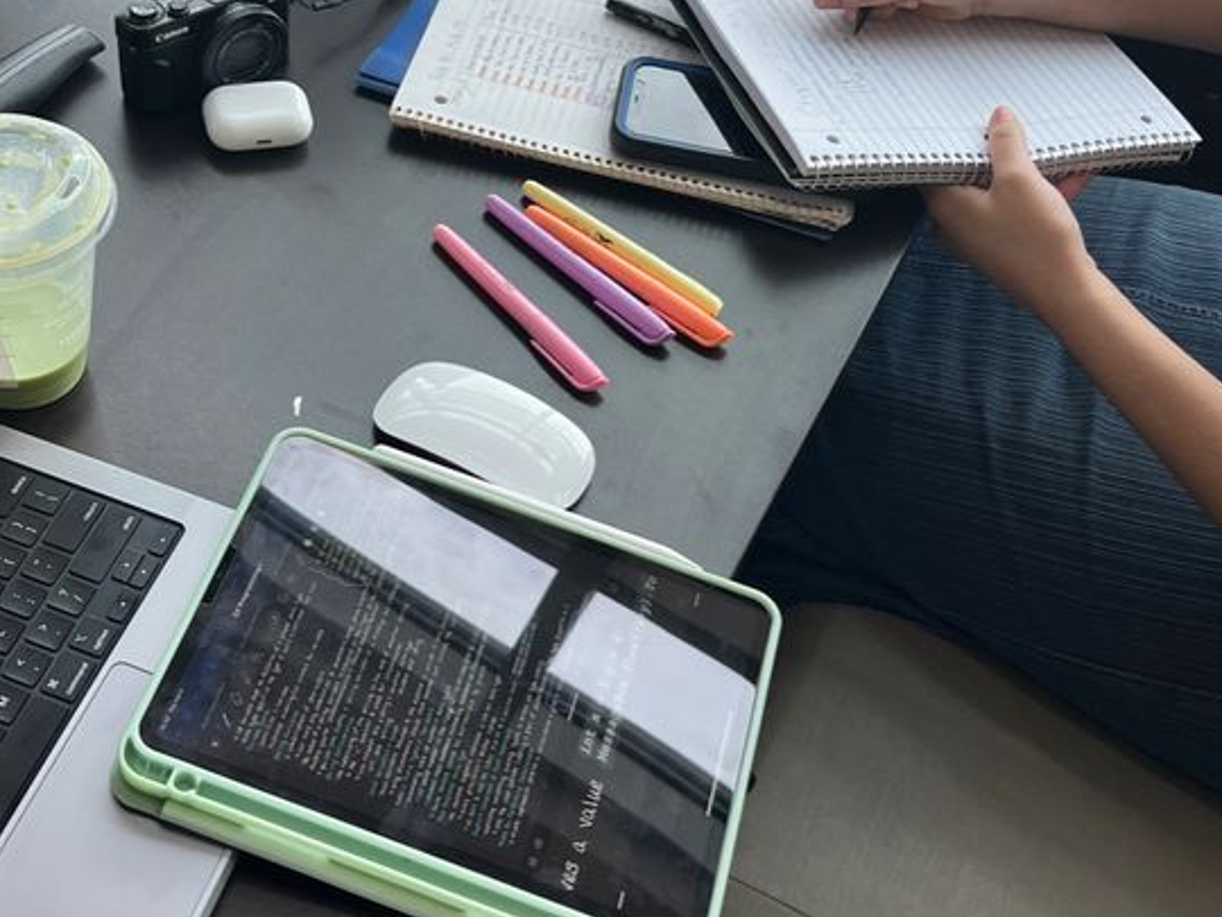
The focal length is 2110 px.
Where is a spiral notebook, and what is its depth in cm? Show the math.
Location: (908, 78)
Edge pixels: (686, 19), (1193, 146)
Span in the image = √((1193 - 686)² + (146 - 19)²) = 523 px
Physical span ≈ 24.4 cm
Depth = focal length · physical span / span in the image = 2110 · 24.4 / 523 = 98.4 cm
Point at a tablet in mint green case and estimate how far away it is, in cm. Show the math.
Location: (465, 714)
Edge pixels: (193, 605), (736, 823)
Span in the image = √((736 - 193)² + (823 - 605)²) = 585 px
Physical span ≈ 20.9 cm
Depth = focal length · physical span / span in the image = 2110 · 20.9 / 585 = 75.4 cm
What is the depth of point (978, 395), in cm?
103.4
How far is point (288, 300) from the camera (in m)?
0.89
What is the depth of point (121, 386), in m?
0.85
